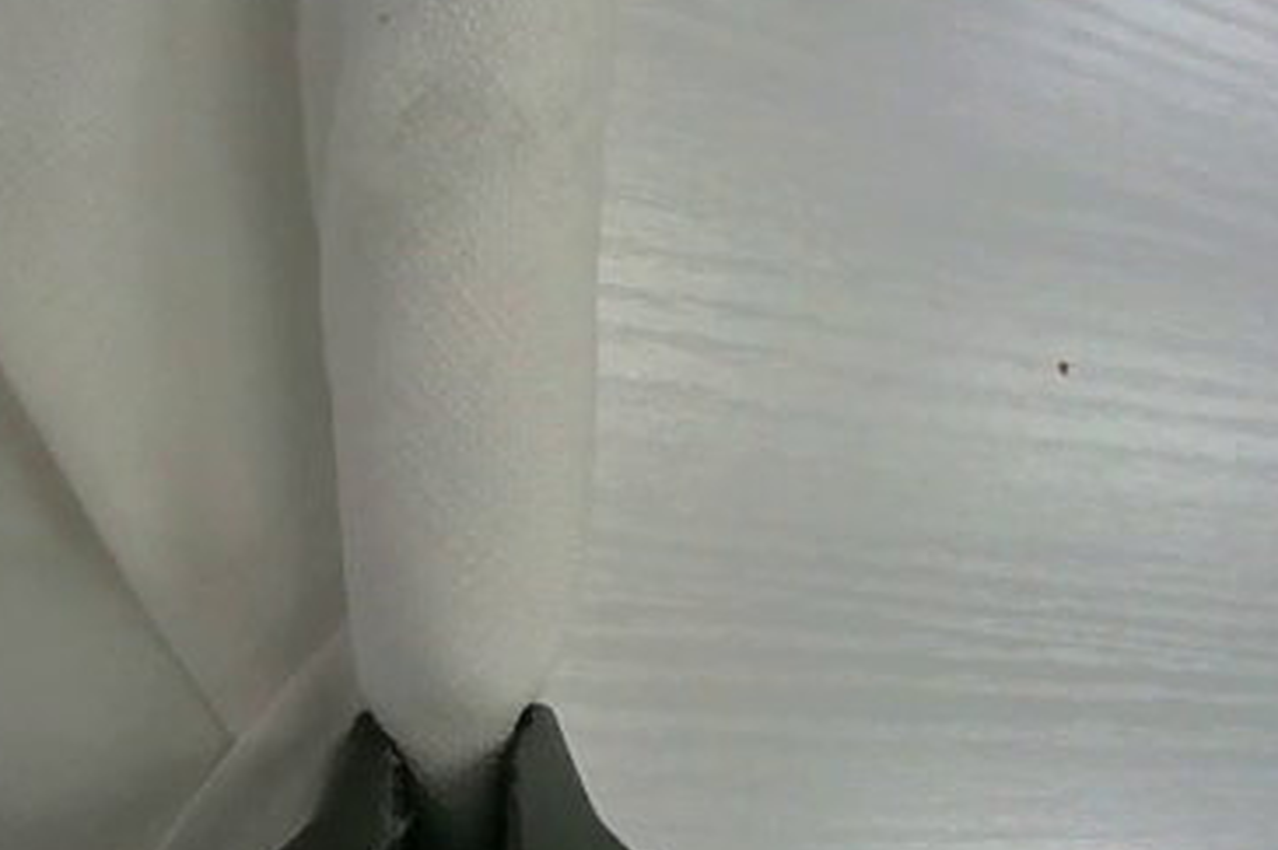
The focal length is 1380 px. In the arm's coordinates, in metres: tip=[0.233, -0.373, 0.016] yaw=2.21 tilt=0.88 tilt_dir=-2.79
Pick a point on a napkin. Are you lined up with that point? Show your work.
Napkin: pixel (453, 250)
Spot straight below the gripper: (428, 726)
Gap right in the image ≈ -0.003 m
Gap up in the image ≈ 0.052 m
Image right, in the arm's axes = (cos(yaw), sin(yaw)) = (cos(2.21), sin(2.21)) = (-0.597, 0.803)
Image up, in the arm's axes = (-sin(yaw), cos(yaw)) = (-0.803, -0.597)
Move = gap right × image right + gap up × image up = -0.003 × (-0.597, 0.803) + 0.052 × (-0.803, -0.597) = (-0.040, -0.033) m
Goal = tip + move = (0.233, -0.373) + (-0.040, -0.033) = (0.193, -0.406) m
Length of the move = √((-0.040)² + (-0.033)²) = 0.052 m
Lined up (within 0.02 m)? 0.052 ≥ 0.02, so no
